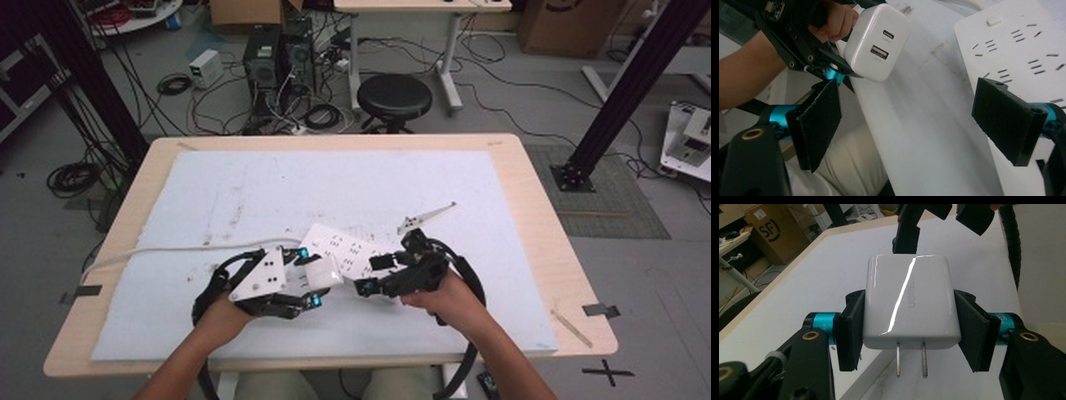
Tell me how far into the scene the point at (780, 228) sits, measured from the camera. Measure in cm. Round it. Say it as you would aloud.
two hundred fifteen centimetres
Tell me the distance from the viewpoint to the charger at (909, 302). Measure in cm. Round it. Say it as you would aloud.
nine centimetres
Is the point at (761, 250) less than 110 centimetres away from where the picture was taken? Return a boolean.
false
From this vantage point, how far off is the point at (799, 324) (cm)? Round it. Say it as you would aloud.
thirty-one centimetres
